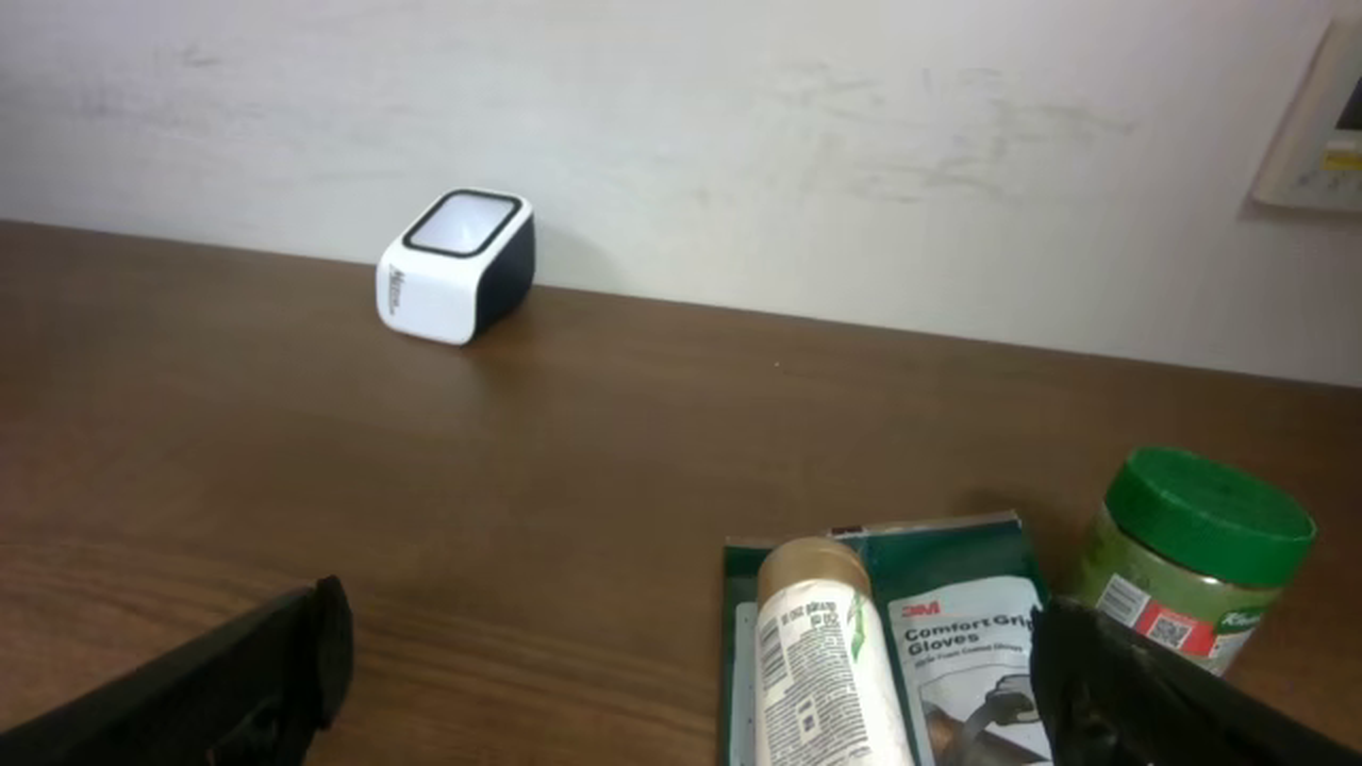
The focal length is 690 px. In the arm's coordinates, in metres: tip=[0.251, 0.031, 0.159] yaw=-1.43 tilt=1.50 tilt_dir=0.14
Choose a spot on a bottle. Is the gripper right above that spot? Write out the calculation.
Bottle: pixel (828, 637)
Where the gripper would land: below the picture
Error right in the picture: about 0.059 m
Error up in the picture: about 0.103 m
Picture right, in the arm's axes = (cos(yaw), sin(yaw)) = (cos(-1.43), sin(-1.43)) = (0.140, -0.990)
Picture up, in the arm's axes = (-sin(yaw), cos(yaw)) = (0.990, 0.140)
Move = error right * picture right + error up * picture up = 0.059 * (0.140, -0.990) + 0.103 * (0.990, 0.140) = (0.110, -0.044) m
Target = tip + move = (0.251, 0.031) + (0.110, -0.044) = (0.361, -0.013) m
Length of the move = sqrt(0.110^2 + (-0.044)^2) = 0.118 m
Lined up (within 0.02 m)? 0.118 >= 0.02, so no
